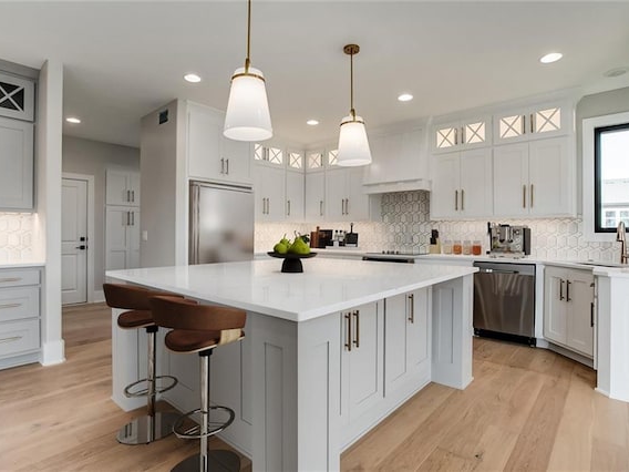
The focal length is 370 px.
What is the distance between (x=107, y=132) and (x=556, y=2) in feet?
17.7

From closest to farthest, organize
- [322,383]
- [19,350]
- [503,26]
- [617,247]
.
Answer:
[322,383]
[503,26]
[19,350]
[617,247]

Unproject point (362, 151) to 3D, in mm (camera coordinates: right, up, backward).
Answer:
(327, 578, -2531)

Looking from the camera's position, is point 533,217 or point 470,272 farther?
point 533,217

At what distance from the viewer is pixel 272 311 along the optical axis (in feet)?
4.15

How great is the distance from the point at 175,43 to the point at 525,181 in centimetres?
363

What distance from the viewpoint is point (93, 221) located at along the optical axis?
5823mm

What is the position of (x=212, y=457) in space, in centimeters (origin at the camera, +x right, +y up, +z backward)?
(-50, -108, -180)

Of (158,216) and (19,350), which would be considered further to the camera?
(158,216)

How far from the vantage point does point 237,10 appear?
242cm

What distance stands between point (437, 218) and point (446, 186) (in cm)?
40

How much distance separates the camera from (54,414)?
2243 mm

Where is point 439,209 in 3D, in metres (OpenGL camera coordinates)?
(1.54, 0.32, -4.61)

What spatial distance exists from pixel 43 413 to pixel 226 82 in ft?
9.86

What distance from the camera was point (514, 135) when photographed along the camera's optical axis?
161 inches

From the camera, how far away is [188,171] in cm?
400

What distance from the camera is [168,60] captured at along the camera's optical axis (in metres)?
3.10

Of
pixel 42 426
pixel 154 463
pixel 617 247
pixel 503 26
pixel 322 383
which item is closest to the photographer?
pixel 322 383

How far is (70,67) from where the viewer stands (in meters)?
3.22

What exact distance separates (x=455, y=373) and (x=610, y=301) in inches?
46.1

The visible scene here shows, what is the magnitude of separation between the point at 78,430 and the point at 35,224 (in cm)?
220

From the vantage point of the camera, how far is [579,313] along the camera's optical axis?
10.8 feet
